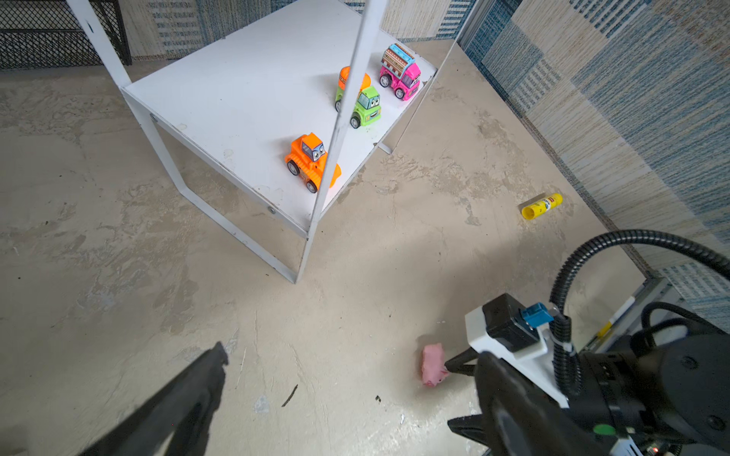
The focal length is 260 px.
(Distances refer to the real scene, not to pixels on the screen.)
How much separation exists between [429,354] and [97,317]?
1.290 ft

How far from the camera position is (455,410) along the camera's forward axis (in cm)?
33.1

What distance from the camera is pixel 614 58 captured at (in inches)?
20.12

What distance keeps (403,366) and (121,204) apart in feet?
1.378

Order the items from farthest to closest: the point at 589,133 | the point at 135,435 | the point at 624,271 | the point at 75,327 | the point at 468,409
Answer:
1. the point at 589,133
2. the point at 624,271
3. the point at 468,409
4. the point at 75,327
5. the point at 135,435

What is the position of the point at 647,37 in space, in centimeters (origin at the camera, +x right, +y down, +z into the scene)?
(54.5, -31.1, 46.8)

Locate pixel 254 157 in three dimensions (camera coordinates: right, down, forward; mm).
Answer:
(-83, -50, 221)

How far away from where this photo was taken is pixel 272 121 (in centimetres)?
24.2

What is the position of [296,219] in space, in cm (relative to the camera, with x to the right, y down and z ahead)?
(-4.4, 0.0, 20.7)

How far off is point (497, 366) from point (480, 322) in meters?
0.155

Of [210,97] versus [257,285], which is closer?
[210,97]

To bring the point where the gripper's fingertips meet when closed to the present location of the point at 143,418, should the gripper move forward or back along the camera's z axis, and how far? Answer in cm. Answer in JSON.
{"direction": "back", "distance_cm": 3.0}

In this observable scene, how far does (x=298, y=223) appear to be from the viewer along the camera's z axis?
0.677 ft

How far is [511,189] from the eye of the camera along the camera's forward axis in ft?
1.742

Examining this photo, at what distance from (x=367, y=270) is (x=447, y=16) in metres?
0.695

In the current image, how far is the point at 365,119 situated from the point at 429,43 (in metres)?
0.603

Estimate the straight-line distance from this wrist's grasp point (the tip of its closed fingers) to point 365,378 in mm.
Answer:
264

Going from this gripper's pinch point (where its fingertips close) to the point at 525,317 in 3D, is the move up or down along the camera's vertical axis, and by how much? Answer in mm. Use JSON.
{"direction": "down", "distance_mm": 21}

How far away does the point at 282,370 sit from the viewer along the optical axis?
303mm

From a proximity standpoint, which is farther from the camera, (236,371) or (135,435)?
(236,371)

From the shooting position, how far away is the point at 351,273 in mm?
373

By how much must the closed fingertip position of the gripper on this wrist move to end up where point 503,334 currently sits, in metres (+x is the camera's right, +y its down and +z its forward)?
(0.122, 0.034, 0.107)

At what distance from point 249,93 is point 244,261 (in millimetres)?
197

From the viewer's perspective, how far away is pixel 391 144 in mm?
498

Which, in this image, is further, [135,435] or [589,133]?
[589,133]

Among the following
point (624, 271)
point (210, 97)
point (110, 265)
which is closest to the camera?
point (210, 97)

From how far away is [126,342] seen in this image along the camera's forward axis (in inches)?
10.98
